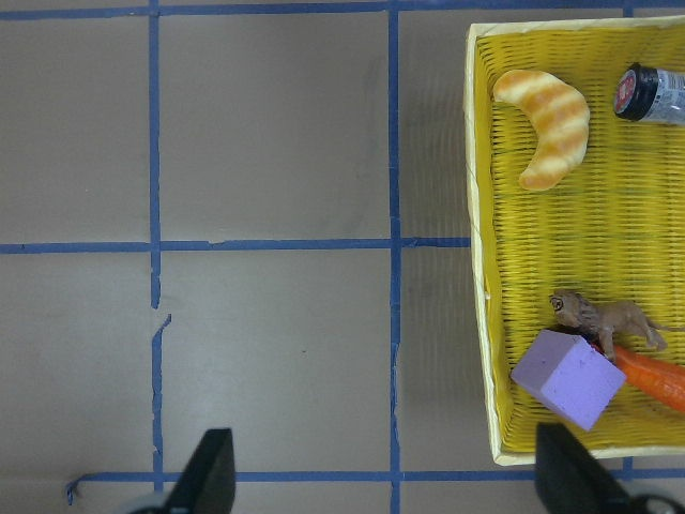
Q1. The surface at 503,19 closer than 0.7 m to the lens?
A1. yes

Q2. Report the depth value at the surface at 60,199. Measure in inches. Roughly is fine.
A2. 20 in

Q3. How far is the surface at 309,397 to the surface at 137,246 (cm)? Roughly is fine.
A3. 23 cm

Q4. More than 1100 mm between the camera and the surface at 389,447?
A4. no

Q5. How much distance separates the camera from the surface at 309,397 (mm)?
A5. 501 mm

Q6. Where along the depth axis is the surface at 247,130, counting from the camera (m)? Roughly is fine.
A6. 0.50 m

